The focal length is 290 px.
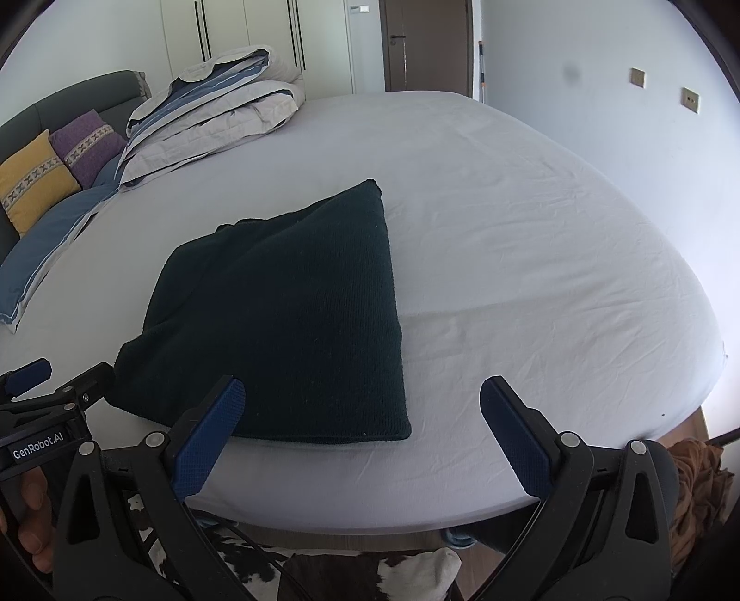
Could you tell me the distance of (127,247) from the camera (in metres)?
0.46

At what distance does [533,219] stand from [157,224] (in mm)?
759

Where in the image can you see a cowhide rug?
(333, 573)

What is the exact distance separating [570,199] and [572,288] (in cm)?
26.7

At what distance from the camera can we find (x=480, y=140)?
65.7 centimetres

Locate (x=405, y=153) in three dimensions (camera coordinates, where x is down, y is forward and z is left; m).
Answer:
(-0.333, 0.609, -0.084)

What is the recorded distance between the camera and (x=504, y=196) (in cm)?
45.5

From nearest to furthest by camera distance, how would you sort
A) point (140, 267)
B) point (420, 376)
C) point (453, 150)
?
point (420, 376), point (140, 267), point (453, 150)

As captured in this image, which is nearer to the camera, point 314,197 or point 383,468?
point 383,468

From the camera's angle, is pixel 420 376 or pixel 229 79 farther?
pixel 229 79

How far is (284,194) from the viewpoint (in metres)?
0.52

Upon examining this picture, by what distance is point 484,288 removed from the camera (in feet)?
1.06

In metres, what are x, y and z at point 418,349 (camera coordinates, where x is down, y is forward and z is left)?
(0.054, 0.281, -0.049)

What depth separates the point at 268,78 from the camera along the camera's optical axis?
866 mm

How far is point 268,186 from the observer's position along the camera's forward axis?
55.8 centimetres

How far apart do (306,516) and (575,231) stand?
0.53 meters

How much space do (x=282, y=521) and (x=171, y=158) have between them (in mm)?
1101

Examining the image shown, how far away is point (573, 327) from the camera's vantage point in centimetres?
27.6
